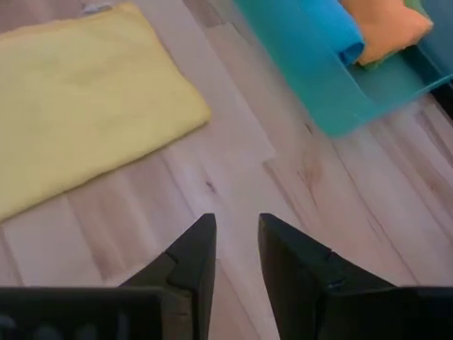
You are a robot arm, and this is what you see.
**If the goal is to get the yellow microfiber towel at <41, 105> farther from the photo's vertical midline, should I tap its right or left side?**
right

**If only the right half of the picture were kept, would the yellow microfiber towel at <41, 105> be cropped out?**
yes

